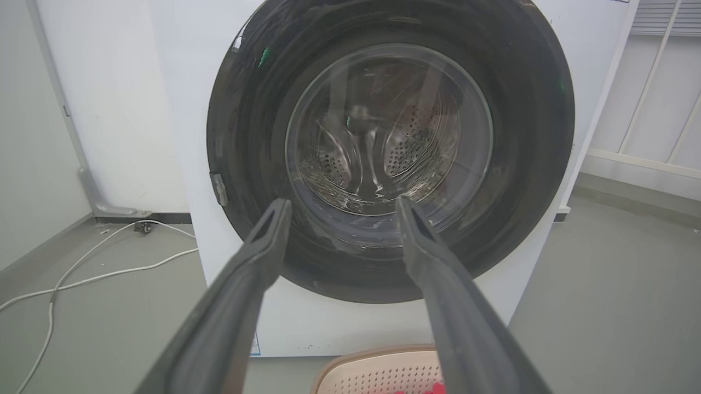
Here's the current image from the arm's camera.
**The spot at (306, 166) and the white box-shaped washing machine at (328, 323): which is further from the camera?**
the white box-shaped washing machine at (328, 323)

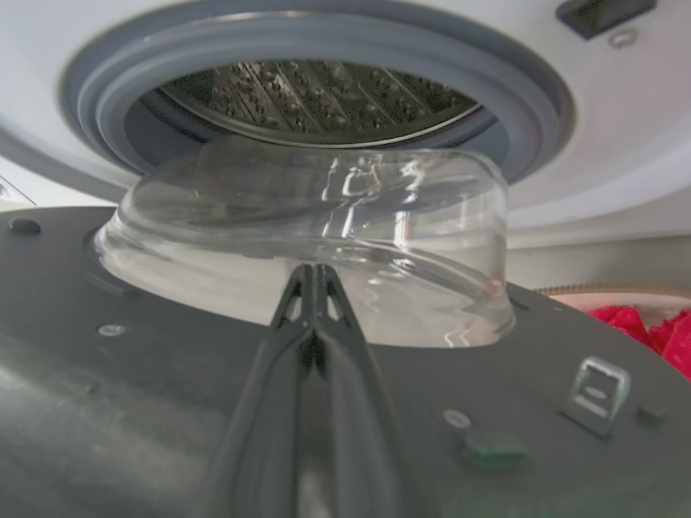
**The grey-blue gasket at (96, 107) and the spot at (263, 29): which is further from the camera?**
the grey-blue gasket at (96, 107)

